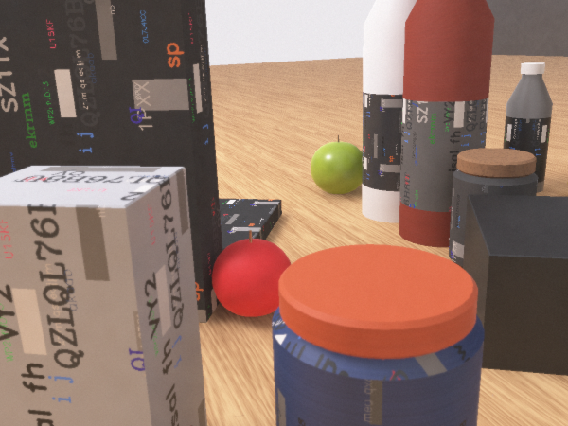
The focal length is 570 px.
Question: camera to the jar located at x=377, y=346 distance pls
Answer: 0.202 metres

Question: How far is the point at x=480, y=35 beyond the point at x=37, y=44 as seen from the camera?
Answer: 0.132 metres

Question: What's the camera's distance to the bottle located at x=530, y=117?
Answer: 0.769 metres

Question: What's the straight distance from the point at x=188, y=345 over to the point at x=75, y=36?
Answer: 0.253 metres

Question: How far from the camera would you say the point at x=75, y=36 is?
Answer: 0.414 metres

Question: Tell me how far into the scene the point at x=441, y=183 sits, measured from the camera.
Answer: 0.593 metres

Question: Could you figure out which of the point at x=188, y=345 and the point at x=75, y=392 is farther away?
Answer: the point at x=188, y=345

